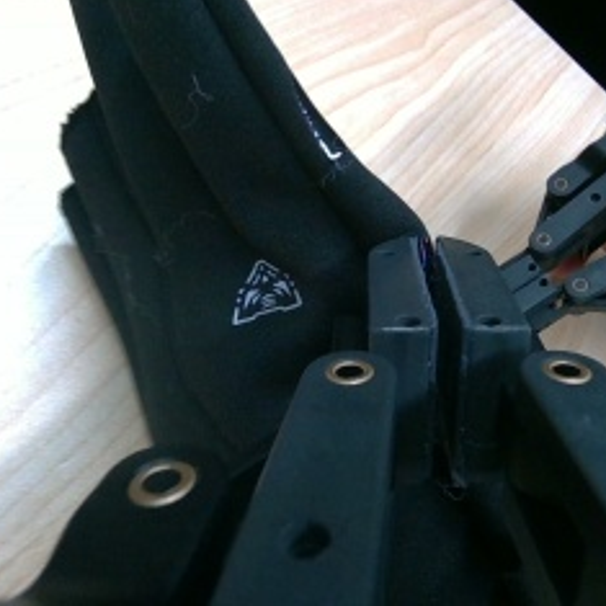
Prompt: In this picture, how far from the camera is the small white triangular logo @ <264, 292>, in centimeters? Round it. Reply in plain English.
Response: The depth of the small white triangular logo @ <264, 292> is 12 centimeters.

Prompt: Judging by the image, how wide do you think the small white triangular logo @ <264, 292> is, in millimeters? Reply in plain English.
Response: Width-wise, the small white triangular logo @ <264, 292> comes in at 14 millimeters.

